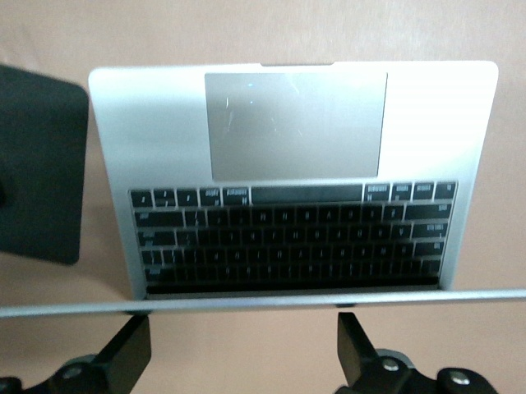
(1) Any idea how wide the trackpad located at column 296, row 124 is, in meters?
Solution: approximately 0.085 meters
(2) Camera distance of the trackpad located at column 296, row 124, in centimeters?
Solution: approximately 24.7 centimeters
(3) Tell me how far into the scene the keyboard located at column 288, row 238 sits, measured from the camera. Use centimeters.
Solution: approximately 27.9 centimeters
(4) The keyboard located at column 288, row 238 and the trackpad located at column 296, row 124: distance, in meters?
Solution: approximately 0.098 meters
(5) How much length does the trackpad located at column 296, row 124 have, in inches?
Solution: approximately 5.3 inches
